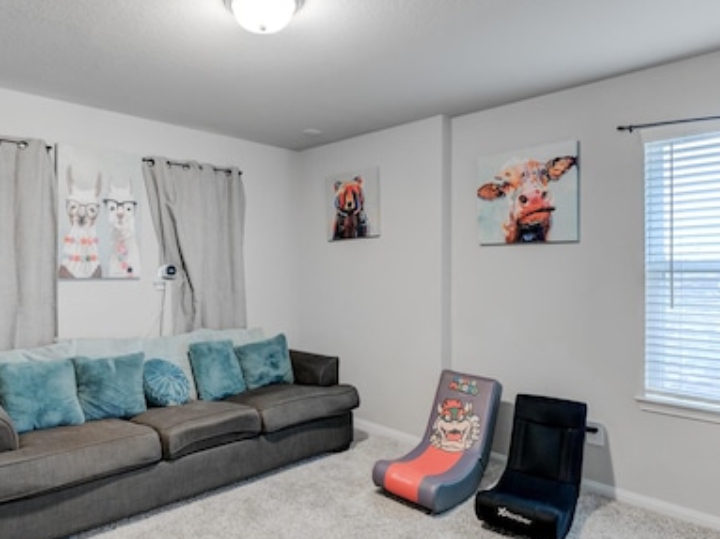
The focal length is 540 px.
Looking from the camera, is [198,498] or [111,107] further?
[111,107]

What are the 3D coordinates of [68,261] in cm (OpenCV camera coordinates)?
(-202, -5, 344)

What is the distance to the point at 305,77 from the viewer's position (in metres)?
3.24

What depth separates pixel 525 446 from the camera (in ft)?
11.5

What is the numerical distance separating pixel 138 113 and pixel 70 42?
1.31 m

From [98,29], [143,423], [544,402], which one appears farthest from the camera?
[544,402]

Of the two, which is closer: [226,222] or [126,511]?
[126,511]

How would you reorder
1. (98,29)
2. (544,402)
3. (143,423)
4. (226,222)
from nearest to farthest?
(98,29)
(143,423)
(544,402)
(226,222)

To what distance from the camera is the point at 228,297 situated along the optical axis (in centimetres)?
443

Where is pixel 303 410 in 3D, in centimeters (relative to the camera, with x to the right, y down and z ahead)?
(-40, 95, 364)

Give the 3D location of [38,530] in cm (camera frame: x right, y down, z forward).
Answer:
(-151, 123, 231)

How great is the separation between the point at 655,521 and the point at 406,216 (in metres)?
2.47

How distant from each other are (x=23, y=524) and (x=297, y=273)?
10.9ft

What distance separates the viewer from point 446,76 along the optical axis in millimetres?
3373

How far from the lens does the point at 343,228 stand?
191 inches

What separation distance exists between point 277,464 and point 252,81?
2.46 meters

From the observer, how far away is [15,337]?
122 inches

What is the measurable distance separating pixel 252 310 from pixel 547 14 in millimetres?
3211

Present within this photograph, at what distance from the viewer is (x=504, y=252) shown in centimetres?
405

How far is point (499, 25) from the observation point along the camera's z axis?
2712 millimetres

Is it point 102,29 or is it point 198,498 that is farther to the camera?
point 198,498

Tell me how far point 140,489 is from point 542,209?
3039 mm

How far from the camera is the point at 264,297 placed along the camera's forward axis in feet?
16.1
